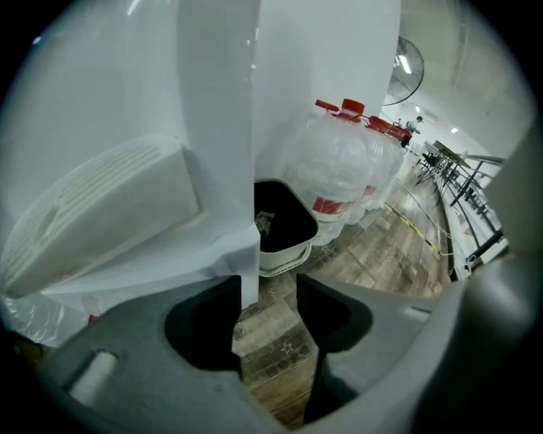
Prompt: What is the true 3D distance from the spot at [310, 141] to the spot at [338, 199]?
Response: I'd say 186 millimeters.

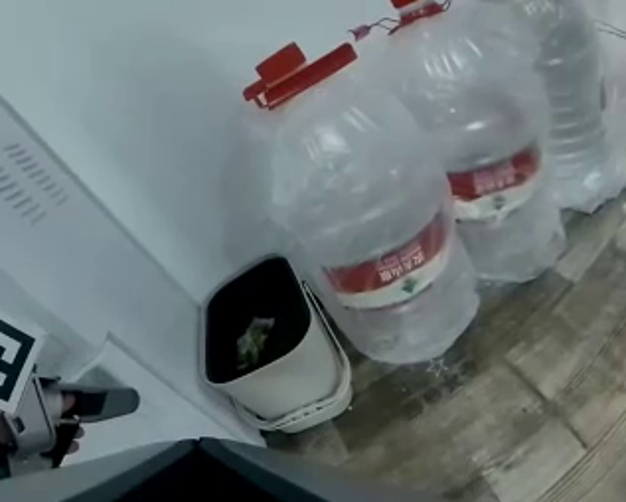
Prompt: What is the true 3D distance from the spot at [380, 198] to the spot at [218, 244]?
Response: I'd say 333 millimeters.

